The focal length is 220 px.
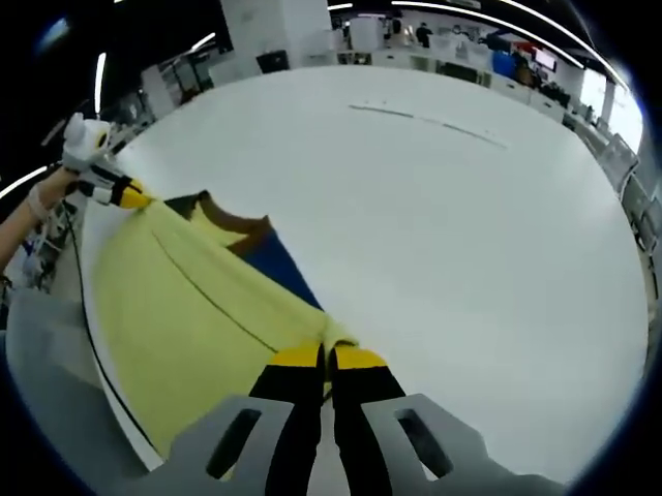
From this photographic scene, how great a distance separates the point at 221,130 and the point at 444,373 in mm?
538

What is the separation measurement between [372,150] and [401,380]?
241 millimetres

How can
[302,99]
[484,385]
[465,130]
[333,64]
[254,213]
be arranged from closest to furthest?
[484,385]
[254,213]
[465,130]
[302,99]
[333,64]

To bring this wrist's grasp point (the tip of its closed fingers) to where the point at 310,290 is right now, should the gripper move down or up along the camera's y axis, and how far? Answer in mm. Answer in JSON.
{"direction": "up", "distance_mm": 26}

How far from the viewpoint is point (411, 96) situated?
0.375 metres

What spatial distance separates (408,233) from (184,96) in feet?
21.006

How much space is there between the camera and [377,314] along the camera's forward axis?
13.3 cm

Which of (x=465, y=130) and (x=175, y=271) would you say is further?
(x=465, y=130)

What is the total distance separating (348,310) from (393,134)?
248 millimetres

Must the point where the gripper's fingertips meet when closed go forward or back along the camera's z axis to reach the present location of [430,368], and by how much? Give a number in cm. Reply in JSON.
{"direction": "back", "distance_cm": 2.1}

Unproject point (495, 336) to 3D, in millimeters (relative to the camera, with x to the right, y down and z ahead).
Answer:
(114, 60, 106)

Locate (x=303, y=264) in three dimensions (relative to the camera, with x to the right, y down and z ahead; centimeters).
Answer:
(-1.8, 1.2, 16.3)

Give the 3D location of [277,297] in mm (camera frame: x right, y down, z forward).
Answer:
(-33, 32, 140)

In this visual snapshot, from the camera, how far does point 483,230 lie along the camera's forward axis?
6.13 inches

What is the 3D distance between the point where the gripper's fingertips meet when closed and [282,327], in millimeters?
40

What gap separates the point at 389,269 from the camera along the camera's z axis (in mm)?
150

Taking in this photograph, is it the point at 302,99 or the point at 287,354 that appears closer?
the point at 287,354

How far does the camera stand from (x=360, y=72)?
593mm

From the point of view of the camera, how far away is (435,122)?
28.6 centimetres

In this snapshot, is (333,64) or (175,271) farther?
(333,64)

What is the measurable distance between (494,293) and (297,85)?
0.741m

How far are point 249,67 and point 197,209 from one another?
2.235 metres

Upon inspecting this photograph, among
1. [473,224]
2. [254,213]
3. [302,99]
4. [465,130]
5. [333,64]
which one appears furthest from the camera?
[333,64]

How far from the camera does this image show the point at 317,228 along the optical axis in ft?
0.595

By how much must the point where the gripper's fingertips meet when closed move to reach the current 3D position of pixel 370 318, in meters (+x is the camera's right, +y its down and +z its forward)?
(0.016, -0.011, 0.004)

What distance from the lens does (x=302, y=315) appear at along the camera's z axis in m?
0.132

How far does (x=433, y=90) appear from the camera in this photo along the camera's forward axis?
41.6 centimetres
